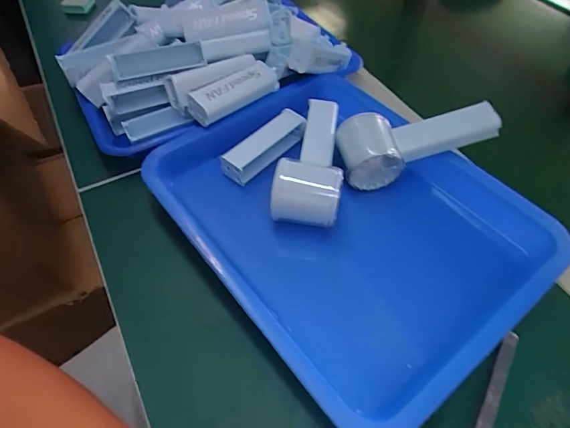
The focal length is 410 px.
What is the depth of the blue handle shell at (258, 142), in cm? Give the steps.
Opposite edges: (226, 175), (301, 115)
Physical size ≈ 10.1 cm
Size in the image = sqrt((301 - 226)^2 + (175 - 115)^2) = 96 px
Distance from the camera = focal length * physical size / size in the image = 410 * 10.1 / 96 = 43.1 cm
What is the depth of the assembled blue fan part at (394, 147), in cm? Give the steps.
Opposite edges: (343, 160), (499, 115)
Physical size ≈ 16.0 cm
Size in the image = sqrt((499 - 343)^2 + (160 - 115)^2) = 162 px
Distance from the camera = focal length * physical size / size in the image = 410 * 16.0 / 162 = 40.5 cm
